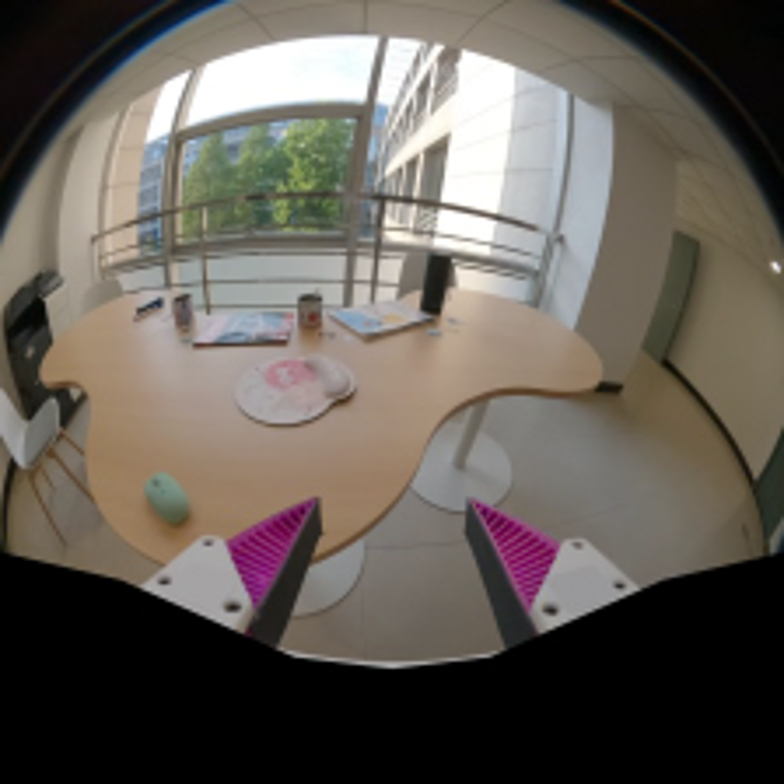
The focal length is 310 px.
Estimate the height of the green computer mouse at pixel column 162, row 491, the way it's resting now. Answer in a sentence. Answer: Its top is 3.2 centimetres up.
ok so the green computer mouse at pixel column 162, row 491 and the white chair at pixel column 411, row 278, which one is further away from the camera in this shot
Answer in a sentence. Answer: The more distant is the white chair.
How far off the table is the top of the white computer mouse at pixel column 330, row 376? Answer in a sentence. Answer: It reaches 2.5 centimetres.
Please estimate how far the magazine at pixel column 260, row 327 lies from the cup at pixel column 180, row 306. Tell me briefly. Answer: Straight line: 30.0 centimetres.
